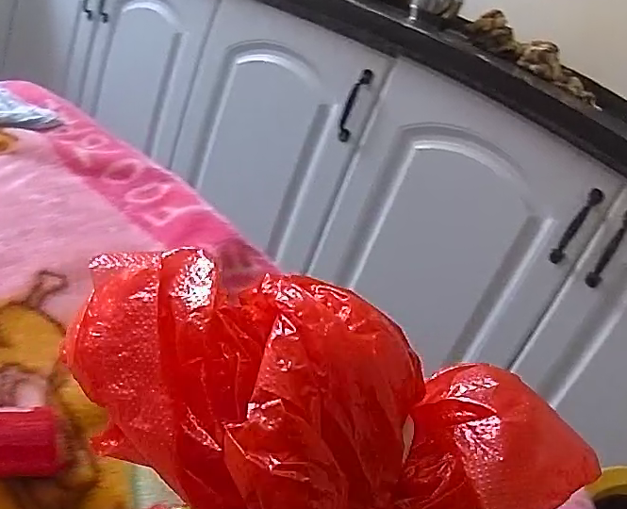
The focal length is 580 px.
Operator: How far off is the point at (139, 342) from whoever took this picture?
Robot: 9.2 centimetres
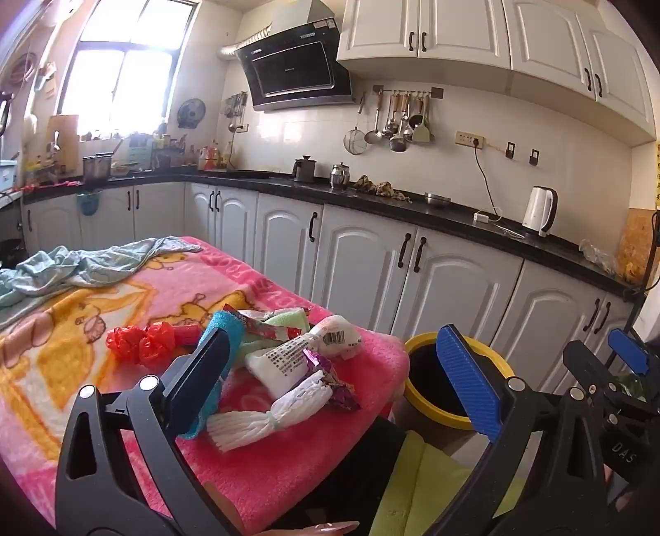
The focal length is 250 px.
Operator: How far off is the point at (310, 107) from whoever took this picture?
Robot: 155.8 centimetres
